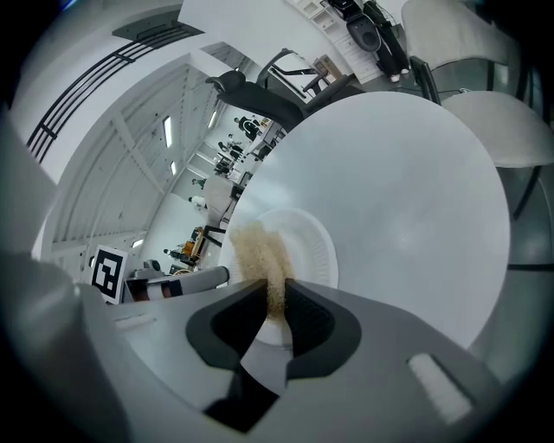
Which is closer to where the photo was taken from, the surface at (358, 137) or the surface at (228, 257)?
Comparing the surface at (358, 137) and the surface at (228, 257), the smaller distance from the camera belongs to the surface at (358, 137).
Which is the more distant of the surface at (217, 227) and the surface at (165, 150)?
When the surface at (217, 227) and the surface at (165, 150) are compared by camera distance, the farther is the surface at (165, 150).
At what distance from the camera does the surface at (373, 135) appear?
The estimated depth of the surface at (373, 135) from the camera is 12 centimetres.
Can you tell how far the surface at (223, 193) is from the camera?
The distance between the lens and the surface at (223, 193) is 95 centimetres.
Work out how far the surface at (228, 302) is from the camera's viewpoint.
From where the picture was taken, the surface at (228, 302) is about 7 centimetres away.
